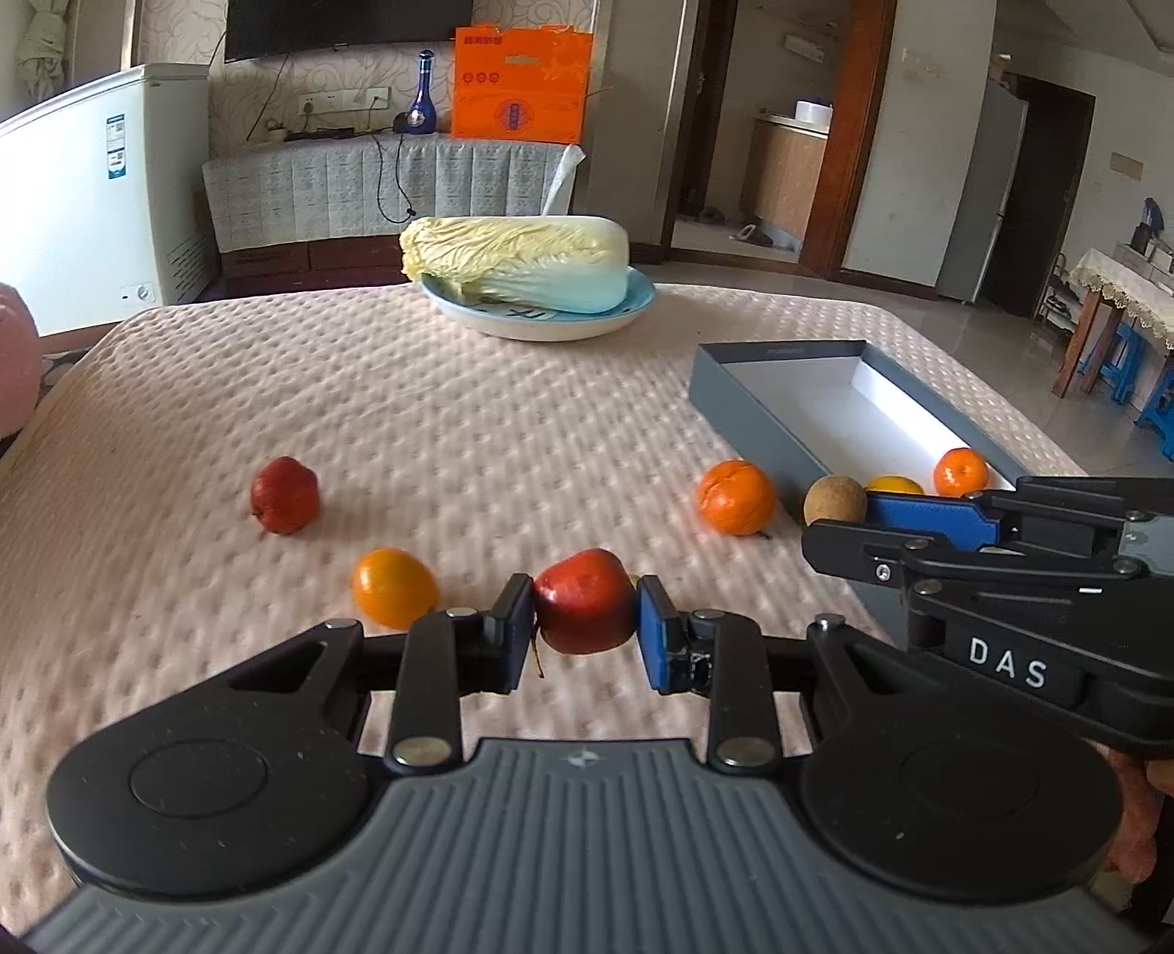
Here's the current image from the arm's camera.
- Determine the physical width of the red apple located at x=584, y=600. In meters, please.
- That'd be about 0.026 meters.
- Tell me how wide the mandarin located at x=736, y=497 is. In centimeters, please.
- My estimate is 4.2 centimeters.
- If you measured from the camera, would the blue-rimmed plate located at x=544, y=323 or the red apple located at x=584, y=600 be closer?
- The red apple.
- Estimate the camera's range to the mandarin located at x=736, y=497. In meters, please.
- Looks like 0.260 meters.
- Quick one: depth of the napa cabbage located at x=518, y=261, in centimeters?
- The napa cabbage located at x=518, y=261 sits about 42.1 centimeters away.
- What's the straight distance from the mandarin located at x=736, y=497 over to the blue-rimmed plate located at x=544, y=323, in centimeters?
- 20.9 centimeters or so.
